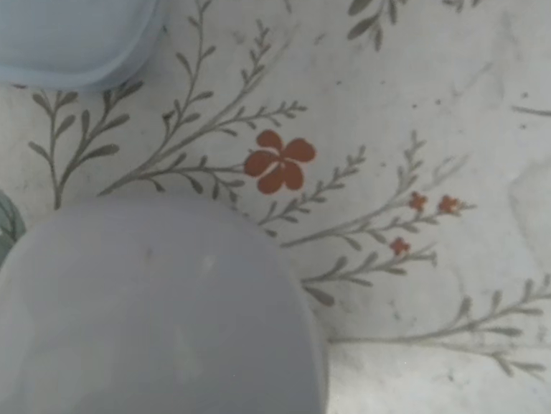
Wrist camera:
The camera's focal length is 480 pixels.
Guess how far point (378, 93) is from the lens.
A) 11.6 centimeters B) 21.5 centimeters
A
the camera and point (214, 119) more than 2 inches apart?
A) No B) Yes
B
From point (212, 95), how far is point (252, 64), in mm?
11 millimeters.
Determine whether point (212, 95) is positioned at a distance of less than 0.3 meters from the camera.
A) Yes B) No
A
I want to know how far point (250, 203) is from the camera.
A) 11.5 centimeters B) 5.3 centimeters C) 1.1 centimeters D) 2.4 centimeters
A
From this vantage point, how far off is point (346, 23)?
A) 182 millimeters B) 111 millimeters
B
